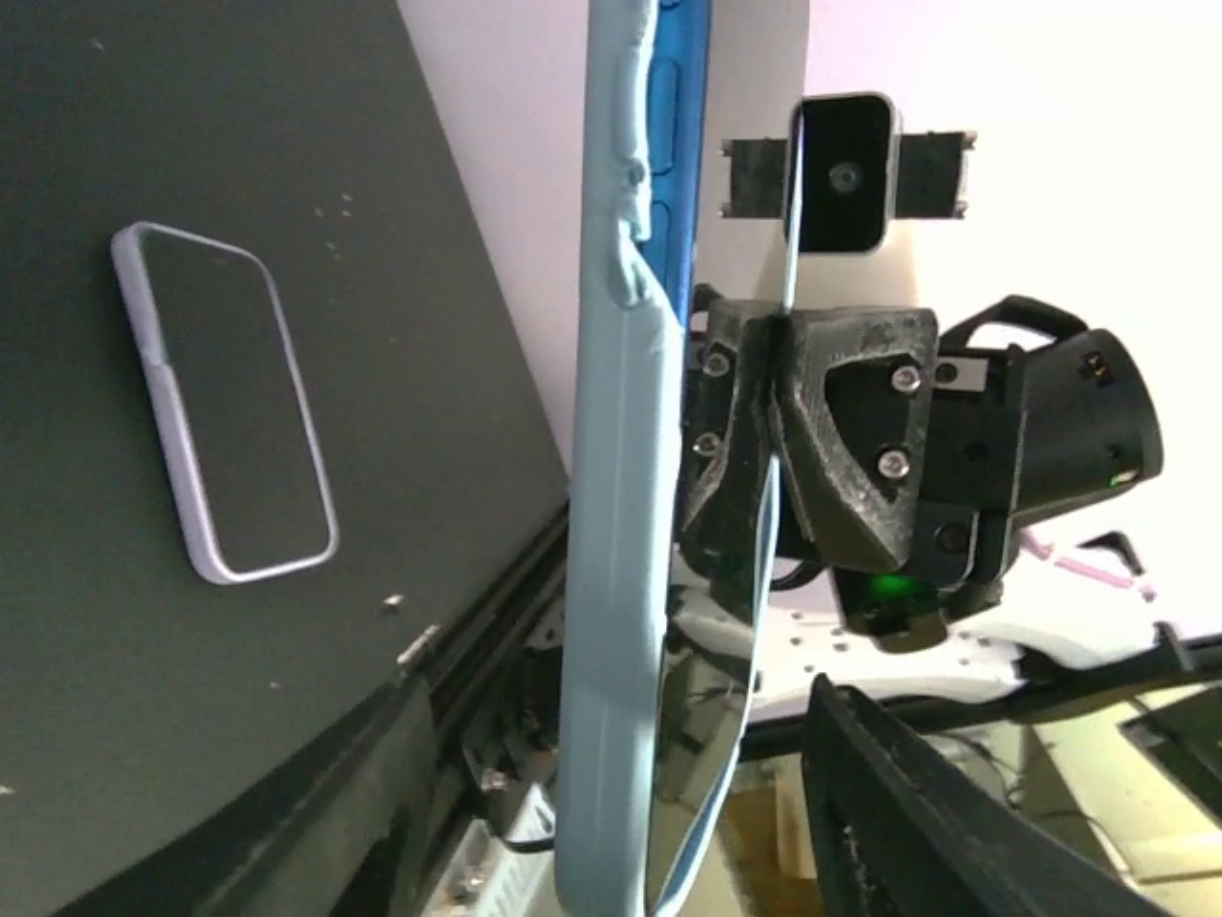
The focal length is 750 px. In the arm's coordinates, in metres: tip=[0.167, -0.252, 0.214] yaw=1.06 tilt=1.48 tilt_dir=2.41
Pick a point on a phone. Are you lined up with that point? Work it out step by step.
Phone: at (222, 373)
Going straight down, the gripper lands at: (618, 723)
Error right in the picture ≈ 0.009 m (measured in the arm's xy plane; from this camera angle, the point appears left of the landing spot)
Error up in the picture ≈ 0.215 m
Picture right, in the arm's axes = (cos(yaw), sin(yaw)) = (cos(1.06), sin(1.06)) = (0.489, 0.872)
Picture up, in the arm's axes = (-sin(yaw), cos(yaw)) = (-0.872, 0.489)
Move = error right × picture right + error up × picture up = 0.009 × (0.489, 0.872) + 0.215 × (-0.872, 0.489) = (-0.183, 0.113) m
New position = tip + move = (0.167, -0.252) + (-0.183, 0.113) = (-0.016, -0.139) m
Distance to move = √((-0.183)² + 0.113²) = 0.215 m
Lined up (within 0.02 m)? 0.215 ≥ 0.02, so no
